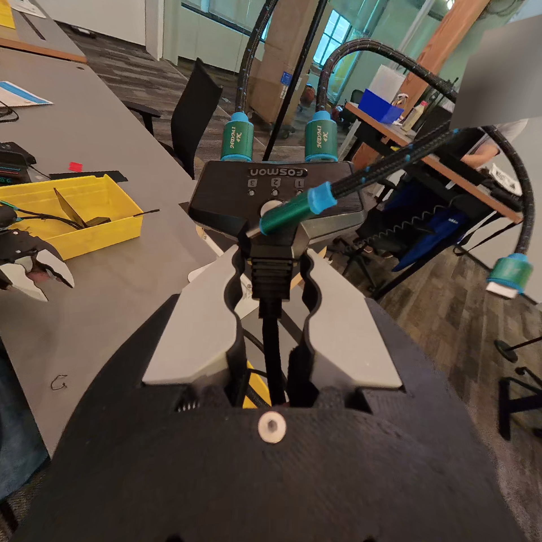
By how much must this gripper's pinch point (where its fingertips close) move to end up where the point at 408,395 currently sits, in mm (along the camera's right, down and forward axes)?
(36, 48, -93)

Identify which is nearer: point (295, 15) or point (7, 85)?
point (7, 85)

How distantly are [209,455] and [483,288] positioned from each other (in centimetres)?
442.7

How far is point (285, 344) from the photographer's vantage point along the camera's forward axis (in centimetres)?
71.6

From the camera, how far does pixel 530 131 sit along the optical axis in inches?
108.05

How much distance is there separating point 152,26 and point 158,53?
0.342 m

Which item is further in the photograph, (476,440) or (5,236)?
(5,236)

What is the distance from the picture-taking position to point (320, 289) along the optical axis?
0.317 feet

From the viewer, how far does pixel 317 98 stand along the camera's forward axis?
0.461 feet

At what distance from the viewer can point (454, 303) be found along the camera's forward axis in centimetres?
266.4

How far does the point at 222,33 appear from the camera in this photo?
181.76 inches

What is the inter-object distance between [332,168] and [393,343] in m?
0.095

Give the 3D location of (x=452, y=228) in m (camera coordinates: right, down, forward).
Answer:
(1.331, -0.309, 1.664)

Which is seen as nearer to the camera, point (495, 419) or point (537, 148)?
point (495, 419)

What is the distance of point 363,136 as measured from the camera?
5.071 ft

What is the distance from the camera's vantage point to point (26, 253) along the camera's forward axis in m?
0.443

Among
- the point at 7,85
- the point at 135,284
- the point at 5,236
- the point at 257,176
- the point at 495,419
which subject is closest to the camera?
the point at 257,176

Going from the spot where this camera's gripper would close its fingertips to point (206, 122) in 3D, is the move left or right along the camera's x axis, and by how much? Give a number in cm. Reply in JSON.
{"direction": "left", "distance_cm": 35.1}

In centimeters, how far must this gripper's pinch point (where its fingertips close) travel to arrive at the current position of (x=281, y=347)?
60.5

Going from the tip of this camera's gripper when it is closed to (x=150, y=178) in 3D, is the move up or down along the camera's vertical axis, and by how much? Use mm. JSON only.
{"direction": "up", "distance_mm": 385}

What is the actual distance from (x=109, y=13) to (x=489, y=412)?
6977mm

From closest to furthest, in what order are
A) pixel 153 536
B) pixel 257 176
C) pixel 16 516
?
pixel 153 536 → pixel 257 176 → pixel 16 516

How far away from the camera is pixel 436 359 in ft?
6.394

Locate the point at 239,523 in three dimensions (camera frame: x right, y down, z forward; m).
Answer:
(-0.005, 0.042, 0.038)

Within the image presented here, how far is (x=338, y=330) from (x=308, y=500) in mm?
46

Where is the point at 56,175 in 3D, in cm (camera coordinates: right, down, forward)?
(-76.3, -33.9, 80.8)

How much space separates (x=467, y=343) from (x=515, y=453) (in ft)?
2.921
